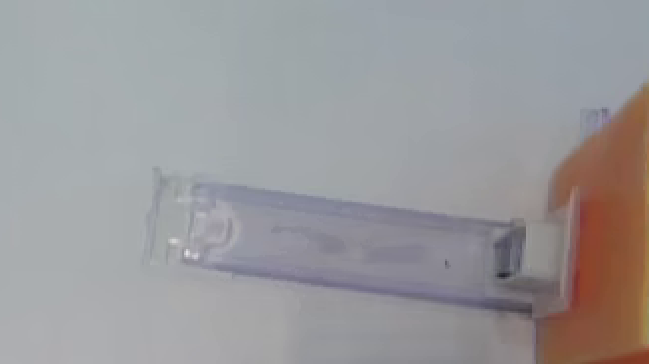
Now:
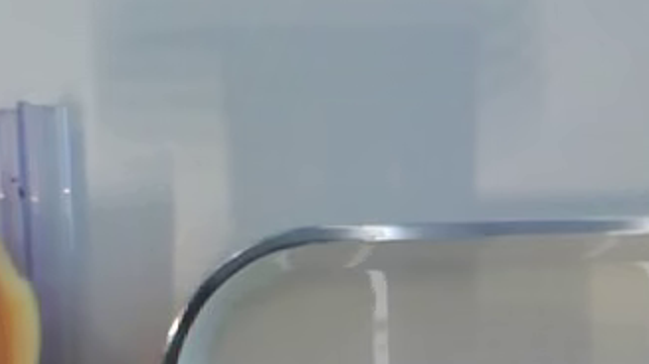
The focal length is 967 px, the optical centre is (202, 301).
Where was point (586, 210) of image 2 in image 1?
out of view
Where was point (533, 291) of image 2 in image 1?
out of view
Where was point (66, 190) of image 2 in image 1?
hidden
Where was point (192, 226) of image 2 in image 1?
out of view
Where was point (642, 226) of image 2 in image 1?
out of view
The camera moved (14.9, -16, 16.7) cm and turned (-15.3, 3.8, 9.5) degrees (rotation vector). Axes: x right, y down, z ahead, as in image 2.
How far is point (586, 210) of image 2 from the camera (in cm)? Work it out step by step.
Match in image 1: out of view, so can't triangulate
Depth ≈ 19.9 cm
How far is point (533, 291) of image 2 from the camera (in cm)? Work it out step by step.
Match in image 1: out of view, so can't triangulate
Depth ≈ 20.3 cm
